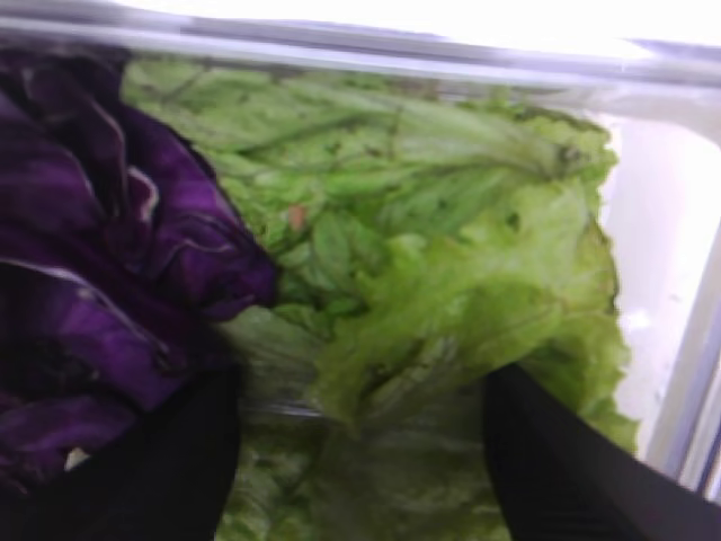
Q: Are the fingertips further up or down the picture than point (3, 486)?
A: The fingertips are further up in the picture.
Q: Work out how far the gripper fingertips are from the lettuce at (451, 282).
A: It measures 1.7 in.
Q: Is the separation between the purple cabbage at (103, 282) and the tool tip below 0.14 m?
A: yes
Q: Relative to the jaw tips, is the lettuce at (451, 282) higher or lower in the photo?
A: The lettuce at (451, 282) is higher in the photo.
